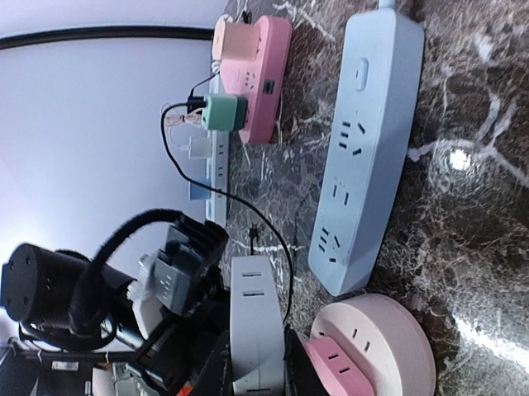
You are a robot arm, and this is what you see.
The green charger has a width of 1.9 inches.
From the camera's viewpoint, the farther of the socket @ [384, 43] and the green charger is the green charger.
